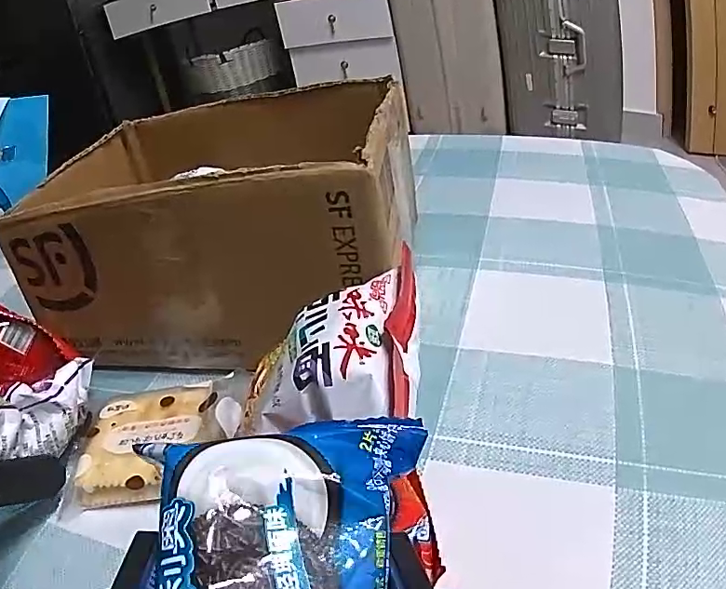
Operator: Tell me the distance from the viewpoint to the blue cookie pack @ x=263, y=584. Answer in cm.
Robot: 9.3 centimeters
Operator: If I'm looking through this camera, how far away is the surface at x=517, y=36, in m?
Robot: 1.633 meters
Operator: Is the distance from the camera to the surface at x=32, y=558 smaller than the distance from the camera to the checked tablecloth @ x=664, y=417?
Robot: yes
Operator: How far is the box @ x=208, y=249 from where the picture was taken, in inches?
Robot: 10.1 inches
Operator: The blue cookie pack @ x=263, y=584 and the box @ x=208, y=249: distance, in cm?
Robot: 18.6 centimeters
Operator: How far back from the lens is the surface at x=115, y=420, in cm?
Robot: 25.8 centimeters
